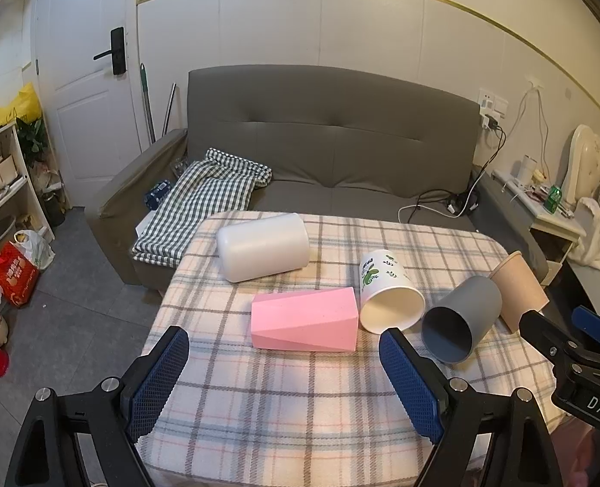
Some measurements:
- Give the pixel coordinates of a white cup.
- (x=263, y=248)
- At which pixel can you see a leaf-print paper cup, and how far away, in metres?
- (x=388, y=293), 0.264 m
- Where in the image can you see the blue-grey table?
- I'd need a view that shows the blue-grey table, and this one doesn't.
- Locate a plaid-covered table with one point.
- (x=276, y=411)
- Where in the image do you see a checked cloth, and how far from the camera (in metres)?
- (x=207, y=192), 0.779 m
